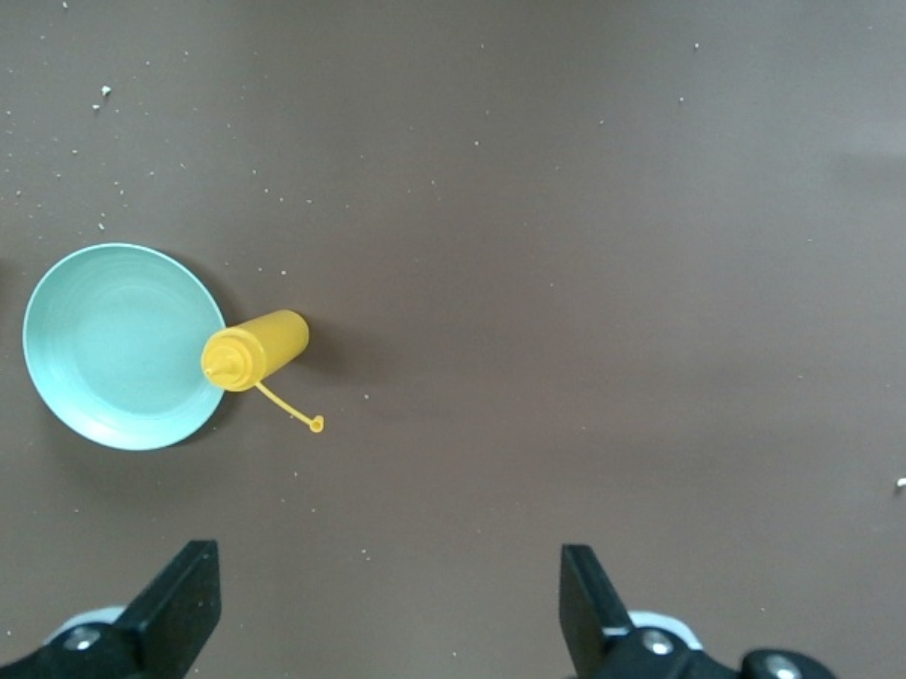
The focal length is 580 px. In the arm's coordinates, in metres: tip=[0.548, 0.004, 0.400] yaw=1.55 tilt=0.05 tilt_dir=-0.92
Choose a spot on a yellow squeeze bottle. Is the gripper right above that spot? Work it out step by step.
Yellow squeeze bottle: pixel (241, 354)
Spot straight below the gripper: (435, 346)
Error right in the picture ≈ -0.132 m
Error up in the picture ≈ 0.018 m
Picture right, in the arm's axes = (cos(yaw), sin(yaw)) = (cos(1.55), sin(1.55)) = (0.021, 1.000)
Picture up, in the arm's axes = (-sin(yaw), cos(yaw)) = (-1.000, 0.021)
Move = error right × picture right + error up × picture up = -0.132 × (0.021, 1.000) + 0.018 × (-1.000, 0.021) = (-0.021, -0.132) m
New position = tip + move = (0.548, 0.004) + (-0.021, -0.132) = (0.527, -0.128) m
Distance to move = √((-0.021)² + (-0.132)²) = 0.134 m
Lined up (within 0.02 m)? 0.134 ≥ 0.02, so no
